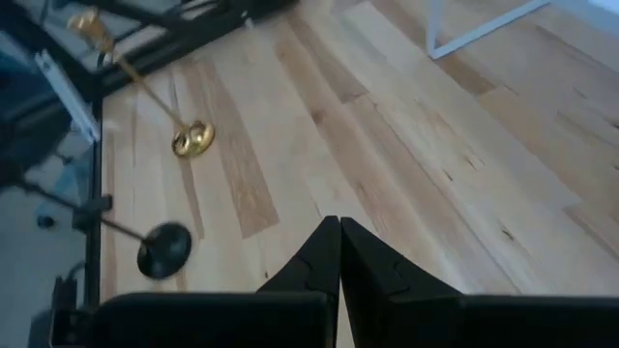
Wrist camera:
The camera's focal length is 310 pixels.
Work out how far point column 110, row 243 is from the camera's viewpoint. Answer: around 40 centimeters
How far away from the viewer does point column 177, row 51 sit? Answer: around 58 centimeters
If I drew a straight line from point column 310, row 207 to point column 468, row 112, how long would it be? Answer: around 21 centimeters
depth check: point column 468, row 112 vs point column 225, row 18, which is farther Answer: point column 225, row 18
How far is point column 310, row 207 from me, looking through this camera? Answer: around 35 centimeters
